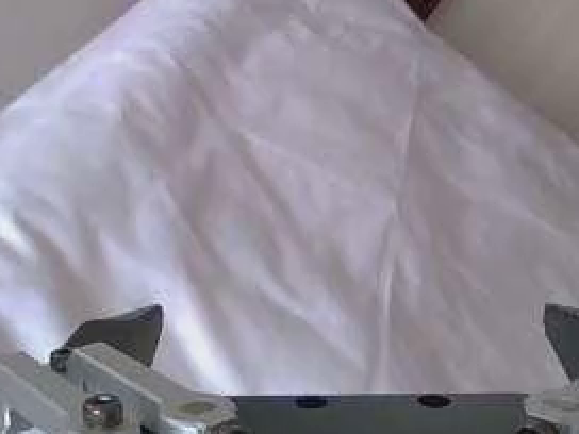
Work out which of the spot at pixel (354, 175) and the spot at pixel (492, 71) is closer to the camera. the spot at pixel (354, 175)
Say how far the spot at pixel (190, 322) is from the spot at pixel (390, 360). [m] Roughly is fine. approx. 0.17 m
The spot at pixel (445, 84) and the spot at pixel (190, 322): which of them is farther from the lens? the spot at pixel (445, 84)
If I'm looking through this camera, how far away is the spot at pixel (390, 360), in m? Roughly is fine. approx. 0.64 m
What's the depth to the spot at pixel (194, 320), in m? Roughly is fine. approx. 0.56 m
